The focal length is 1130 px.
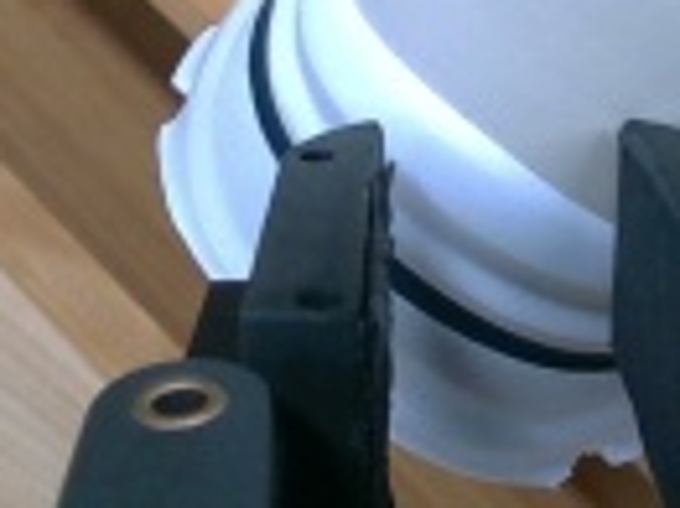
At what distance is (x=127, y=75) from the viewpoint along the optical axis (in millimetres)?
372

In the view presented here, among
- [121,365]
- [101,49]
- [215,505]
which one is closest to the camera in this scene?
[215,505]

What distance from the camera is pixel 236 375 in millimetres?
72

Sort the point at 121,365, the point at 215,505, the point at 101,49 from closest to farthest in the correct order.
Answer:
the point at 215,505 < the point at 121,365 < the point at 101,49

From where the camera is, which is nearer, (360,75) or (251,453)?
(251,453)

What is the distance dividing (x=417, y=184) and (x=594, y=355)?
25mm

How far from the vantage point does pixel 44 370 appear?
1.095ft

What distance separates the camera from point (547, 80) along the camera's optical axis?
92mm

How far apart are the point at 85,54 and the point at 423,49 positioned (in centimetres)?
29.3

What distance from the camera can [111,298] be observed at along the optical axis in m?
0.34

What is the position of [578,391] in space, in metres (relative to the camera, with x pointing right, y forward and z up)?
(0.024, 0.112, -0.013)

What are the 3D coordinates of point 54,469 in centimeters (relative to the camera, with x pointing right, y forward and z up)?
(-7.8, 32.4, -5.8)

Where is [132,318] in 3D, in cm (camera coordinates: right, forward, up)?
(-6.0, 33.9, -1.8)

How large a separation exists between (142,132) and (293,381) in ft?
0.99

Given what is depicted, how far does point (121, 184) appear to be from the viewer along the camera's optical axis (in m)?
0.36

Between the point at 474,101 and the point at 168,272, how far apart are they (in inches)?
10.26

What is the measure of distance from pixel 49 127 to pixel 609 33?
0.965ft

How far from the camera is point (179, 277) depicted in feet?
1.14

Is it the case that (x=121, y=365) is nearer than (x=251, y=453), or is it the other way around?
(x=251, y=453)

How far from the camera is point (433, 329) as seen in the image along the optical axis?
0.356 ft

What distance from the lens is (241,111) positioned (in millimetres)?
123

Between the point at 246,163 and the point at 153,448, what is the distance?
6.0 cm

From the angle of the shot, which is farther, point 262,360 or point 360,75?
point 360,75
